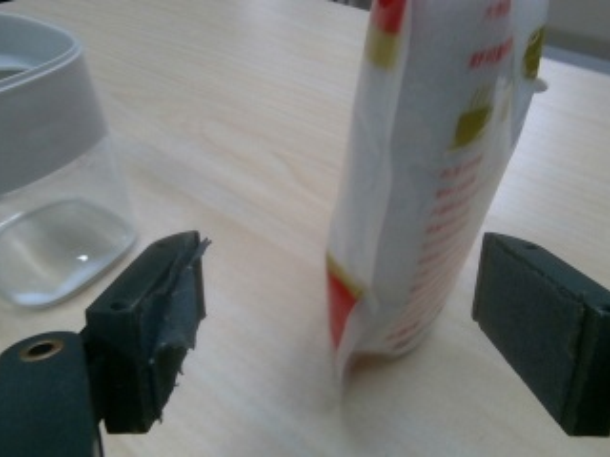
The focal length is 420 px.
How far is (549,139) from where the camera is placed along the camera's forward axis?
0.319 meters

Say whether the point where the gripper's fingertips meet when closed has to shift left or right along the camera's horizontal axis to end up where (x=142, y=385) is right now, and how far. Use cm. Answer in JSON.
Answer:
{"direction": "left", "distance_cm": 3.4}

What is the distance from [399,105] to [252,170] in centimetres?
19.4

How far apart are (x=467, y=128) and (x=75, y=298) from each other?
193 mm

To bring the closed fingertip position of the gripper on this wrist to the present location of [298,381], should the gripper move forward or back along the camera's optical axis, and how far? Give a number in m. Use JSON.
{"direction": "forward", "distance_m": 0.064}

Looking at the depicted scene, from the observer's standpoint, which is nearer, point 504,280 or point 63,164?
point 504,280

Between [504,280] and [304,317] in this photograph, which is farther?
[304,317]

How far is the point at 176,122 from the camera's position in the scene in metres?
0.313

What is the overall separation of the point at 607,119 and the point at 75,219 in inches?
16.03

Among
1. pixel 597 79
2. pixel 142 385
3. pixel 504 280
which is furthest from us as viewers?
pixel 597 79

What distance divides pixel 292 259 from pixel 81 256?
11.3cm

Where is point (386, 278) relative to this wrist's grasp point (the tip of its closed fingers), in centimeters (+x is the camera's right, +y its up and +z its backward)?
(1.6, -0.8, -0.8)

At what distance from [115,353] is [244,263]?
0.156 m

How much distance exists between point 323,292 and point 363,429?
6.7 cm

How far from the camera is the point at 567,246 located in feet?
0.789

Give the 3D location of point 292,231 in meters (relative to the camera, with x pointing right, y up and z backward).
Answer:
(-0.007, -0.002, -0.239)

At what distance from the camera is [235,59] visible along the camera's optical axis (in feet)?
1.289

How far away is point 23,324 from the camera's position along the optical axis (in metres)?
0.190

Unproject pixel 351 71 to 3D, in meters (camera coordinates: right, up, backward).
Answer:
(0.043, 0.147, -0.386)

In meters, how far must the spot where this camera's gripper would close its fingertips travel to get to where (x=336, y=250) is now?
0.022

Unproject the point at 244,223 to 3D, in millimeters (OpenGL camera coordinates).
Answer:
(-35, 3, -241)

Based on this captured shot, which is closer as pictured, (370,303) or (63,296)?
(370,303)

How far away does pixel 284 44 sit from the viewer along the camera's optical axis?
0.420m

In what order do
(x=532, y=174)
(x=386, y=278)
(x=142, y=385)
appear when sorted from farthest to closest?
(x=532, y=174) > (x=386, y=278) > (x=142, y=385)

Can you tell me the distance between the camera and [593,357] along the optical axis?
6.7 centimetres

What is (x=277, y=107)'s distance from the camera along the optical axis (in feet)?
1.101

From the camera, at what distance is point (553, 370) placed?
0.075 metres
